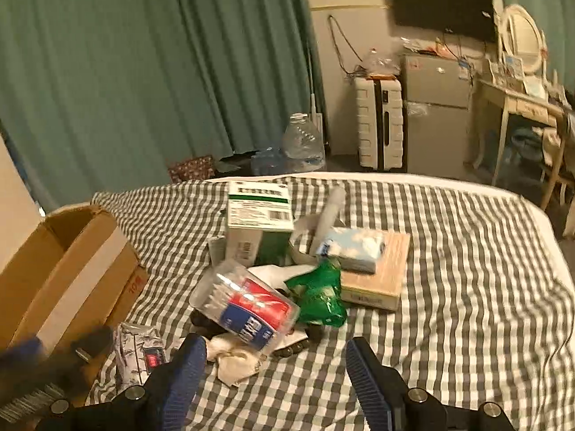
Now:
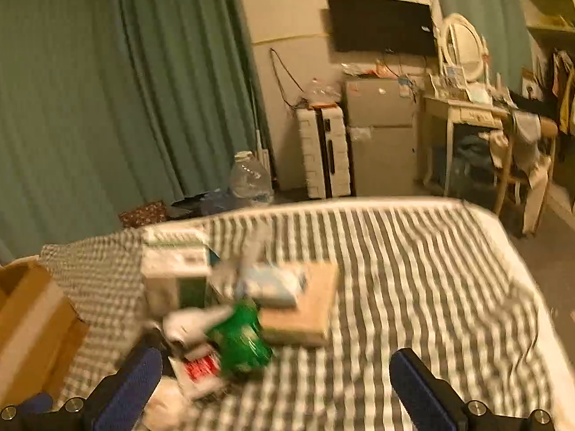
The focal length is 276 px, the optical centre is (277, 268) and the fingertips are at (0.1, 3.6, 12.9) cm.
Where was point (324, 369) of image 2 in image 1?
[392, 332]
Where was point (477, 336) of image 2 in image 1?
[523, 322]
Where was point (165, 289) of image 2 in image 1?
[247, 241]
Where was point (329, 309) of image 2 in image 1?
[401, 277]
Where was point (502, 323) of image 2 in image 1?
[545, 315]
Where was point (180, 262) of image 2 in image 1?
[265, 216]
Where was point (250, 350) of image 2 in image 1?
[326, 308]
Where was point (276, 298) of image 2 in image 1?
[357, 261]
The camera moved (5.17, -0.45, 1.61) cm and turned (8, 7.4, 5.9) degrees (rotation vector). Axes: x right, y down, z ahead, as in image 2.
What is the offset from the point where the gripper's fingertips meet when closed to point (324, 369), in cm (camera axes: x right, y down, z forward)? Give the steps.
Same point in image 1: (392, 332)
Lens distortion: too large to triangulate
Depth by eye ≈ 26.3 cm
Right of the camera ≈ 4.7 cm
Down from the camera ≈ 10.3 cm
From the fingertips = (right, down, depth) - fingertips = (4.7, 10.3, 26.3) - (0.1, 3.6, 12.9) = (4.6, 6.7, 13.4) cm
Between the fingers? no
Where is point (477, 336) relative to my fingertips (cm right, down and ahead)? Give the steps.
Same point in image 1: (523, 322)
Lens distortion: too large to triangulate
Depth by eye ≈ 22.4 cm
Right of the camera ≈ 20.8 cm
Down from the camera ≈ 7.1 cm
From the fingertips = (right, down, depth) - fingertips = (20.8, 7.1, 22.4) - (0.1, 3.6, 12.9) = (20.7, 3.5, 9.5) cm
Between the fingers? no
